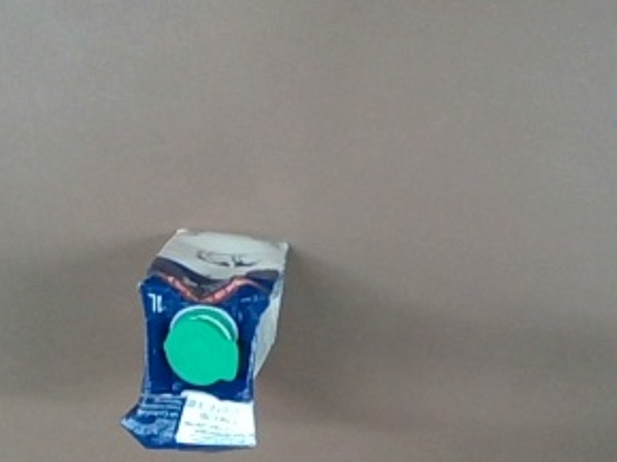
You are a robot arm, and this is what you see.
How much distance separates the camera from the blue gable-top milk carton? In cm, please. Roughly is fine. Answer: 37 centimeters
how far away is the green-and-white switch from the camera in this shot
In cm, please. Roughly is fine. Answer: green-and-white switch not visible
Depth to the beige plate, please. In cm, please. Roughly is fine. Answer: not in this picture
